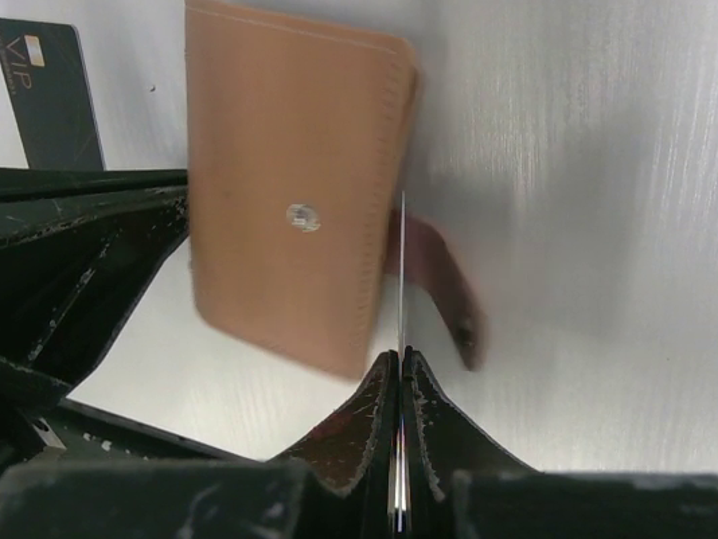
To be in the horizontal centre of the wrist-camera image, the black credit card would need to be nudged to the right.
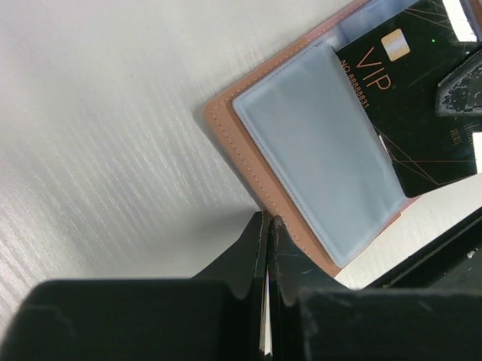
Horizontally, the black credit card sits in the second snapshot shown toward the right.
